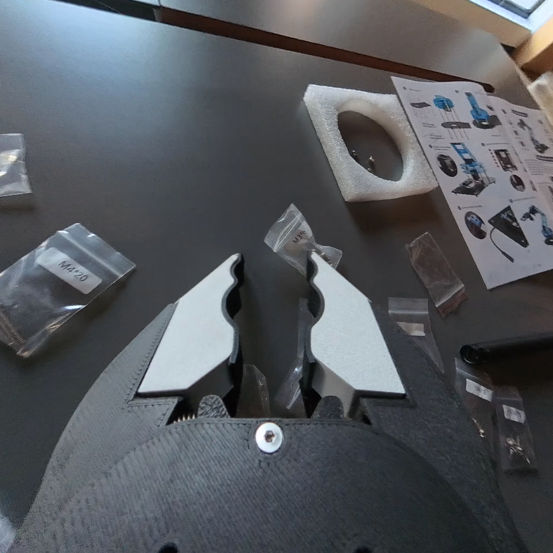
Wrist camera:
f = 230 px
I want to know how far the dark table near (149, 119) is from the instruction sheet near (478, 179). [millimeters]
They're about 370 mm apart.

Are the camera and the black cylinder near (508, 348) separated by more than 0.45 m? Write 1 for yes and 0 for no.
0

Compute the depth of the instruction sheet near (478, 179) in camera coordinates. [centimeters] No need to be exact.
The camera is 29 cm from the instruction sheet near (478, 179).

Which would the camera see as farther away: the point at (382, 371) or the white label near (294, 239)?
My answer is the white label near (294, 239).

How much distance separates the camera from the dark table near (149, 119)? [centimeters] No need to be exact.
Somewhere near 16 cm.

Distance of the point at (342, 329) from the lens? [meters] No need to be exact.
0.08 m from the camera.

